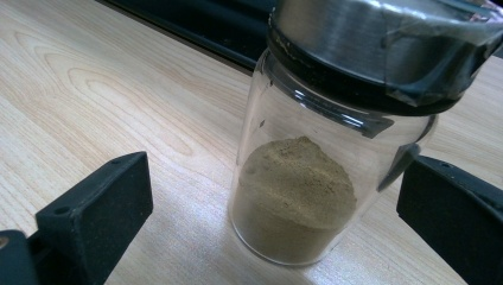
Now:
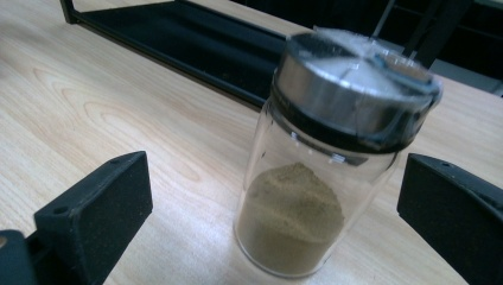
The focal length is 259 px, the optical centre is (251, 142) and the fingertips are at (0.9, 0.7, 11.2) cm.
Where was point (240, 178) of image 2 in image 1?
[236, 152]
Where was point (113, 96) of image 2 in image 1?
[101, 62]
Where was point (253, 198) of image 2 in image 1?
[249, 175]
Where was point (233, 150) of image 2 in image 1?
[231, 121]
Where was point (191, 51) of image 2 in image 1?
[190, 15]
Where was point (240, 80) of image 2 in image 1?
[242, 46]
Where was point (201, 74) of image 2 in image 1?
[199, 39]
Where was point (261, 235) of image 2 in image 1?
[257, 218]
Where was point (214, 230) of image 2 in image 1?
[205, 211]
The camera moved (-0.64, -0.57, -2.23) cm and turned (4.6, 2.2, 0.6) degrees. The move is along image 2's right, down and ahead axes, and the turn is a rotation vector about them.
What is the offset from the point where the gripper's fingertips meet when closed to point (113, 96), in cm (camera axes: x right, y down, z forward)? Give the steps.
Same point in image 1: (101, 62)
Lens distortion: small
Corrected for the turn = (101, 62) rotated by (-4.6, -2.2, -0.6) degrees = (90, 84)
Parallax in x = 90 − 113 = -23 px
Pixels from centre = 90 − 251 = -161 px
Depth = (focal length × move right − pixels from centre × move ahead) / parallax = (259 × (-0.64) − (-161) × (-2.23)) / (-23) = (-165.76 − 359.03) / (-23) = -524.79 / (-23) = 22.8 cm
Right of the camera = (x − centre x) × depth / focal length = (113 − 251) × 22.8 / 259 = -12.1 cm
Down from the camera = (y − centre y) × depth / focal length = (96 − 142) × 22.8 / 259 = -4.0 cm
Offset = (right, down, depth) − fingertips = (-12.1, -4.0, 22.8) − (0.9, 0.7, 11.2) = (-13.0, -4.7, 11.6) cm
Between the fingers? no
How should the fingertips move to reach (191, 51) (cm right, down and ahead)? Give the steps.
Same point in image 1: (190, 15)
Lens distortion: small
Corrected for the turn = (190, 15) rotated by (-4.6, -2.2, -0.6) degrees = (181, 39)
Parallax in y = 39 − 51 = -12 px
Pixels from centre = 39 − 142 = -103 px
Depth = (focal length × move down − pixels from centre × move ahead) / parallax = (259 × (-0.57) − (-103) × (-2.23)) / (-12) = (-147.63 − 229.69) / (-12) = -377.32 / (-12) = 31.4 cm
Right of the camera = (x − centre x) × depth / focal length = (191 − 251) × 31.4 / 259 = -7.3 cm
Down from the camera = (y − centre y) × depth / focal length = (51 − 142) × 31.4 / 259 = -11.0 cm
Offset = (right, down, depth) − fingertips = (-7.3, -11.0, 31.4) − (0.9, 0.7, 11.2) = (-8.2, -11.7, 20.2) cm
Between the fingers? no
